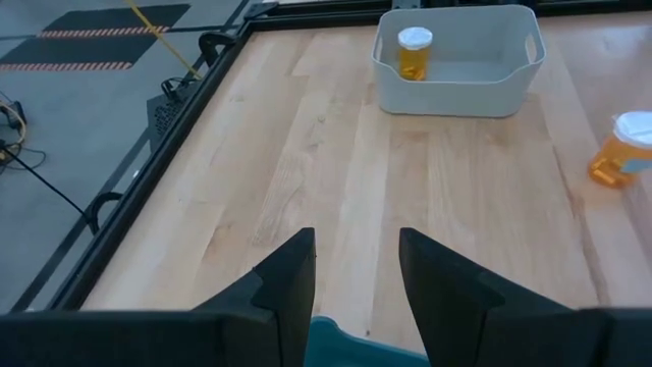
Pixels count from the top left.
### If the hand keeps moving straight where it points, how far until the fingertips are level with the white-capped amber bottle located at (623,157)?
8.1 inches

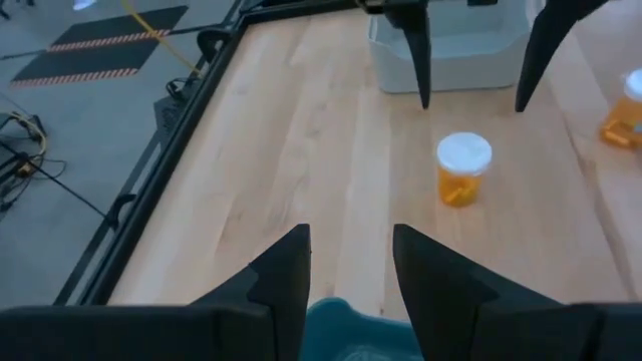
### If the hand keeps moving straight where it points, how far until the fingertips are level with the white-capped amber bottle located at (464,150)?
7.1 inches

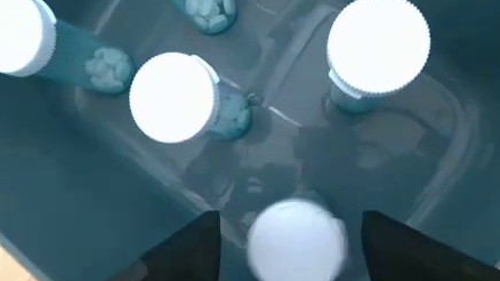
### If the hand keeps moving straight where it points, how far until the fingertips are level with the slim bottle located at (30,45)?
1.0 inches

